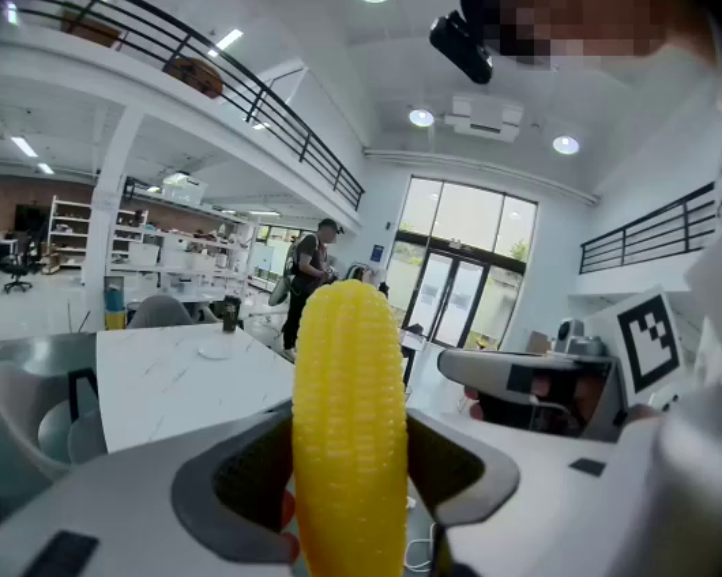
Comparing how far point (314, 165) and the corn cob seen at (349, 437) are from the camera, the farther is point (314, 165).
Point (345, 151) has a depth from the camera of four hundred fifty-six centimetres.
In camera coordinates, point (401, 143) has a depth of four hundred ninety-eight centimetres.
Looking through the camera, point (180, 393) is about forty-three centimetres away.
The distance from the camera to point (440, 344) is five hundred seven centimetres.
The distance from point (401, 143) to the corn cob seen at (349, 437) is six hundred forty-one centimetres.
